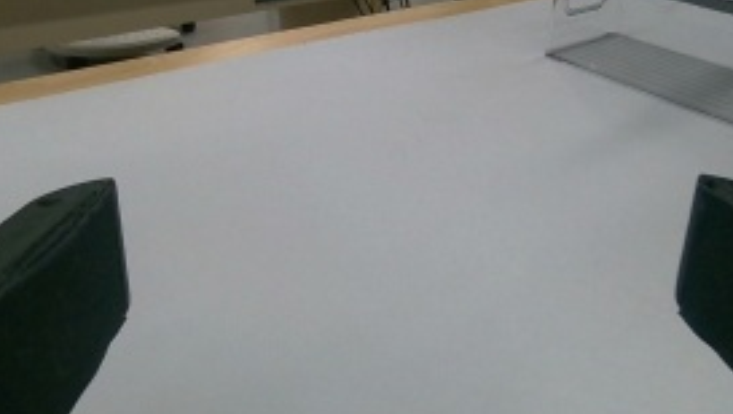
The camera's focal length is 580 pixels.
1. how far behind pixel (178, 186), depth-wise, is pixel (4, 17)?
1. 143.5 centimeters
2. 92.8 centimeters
2.
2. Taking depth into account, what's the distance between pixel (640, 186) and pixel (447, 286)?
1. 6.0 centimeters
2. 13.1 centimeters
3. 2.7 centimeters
2.
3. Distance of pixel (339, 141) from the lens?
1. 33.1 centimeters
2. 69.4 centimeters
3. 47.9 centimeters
1.
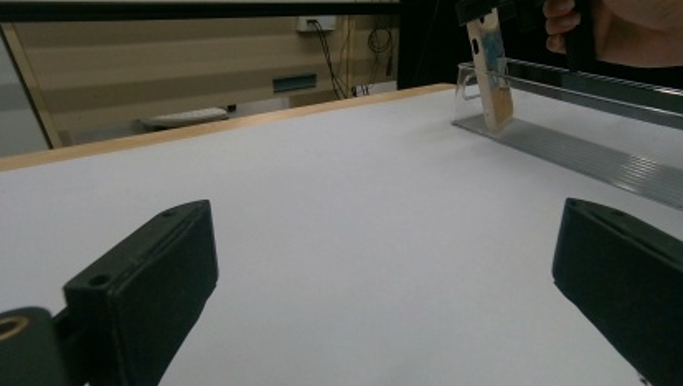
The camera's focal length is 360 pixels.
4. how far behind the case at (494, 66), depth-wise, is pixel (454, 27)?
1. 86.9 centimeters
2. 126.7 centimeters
1.
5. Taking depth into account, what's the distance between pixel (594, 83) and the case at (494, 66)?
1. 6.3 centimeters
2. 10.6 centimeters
2.
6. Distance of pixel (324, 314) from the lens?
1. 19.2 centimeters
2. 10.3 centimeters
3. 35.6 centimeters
1.
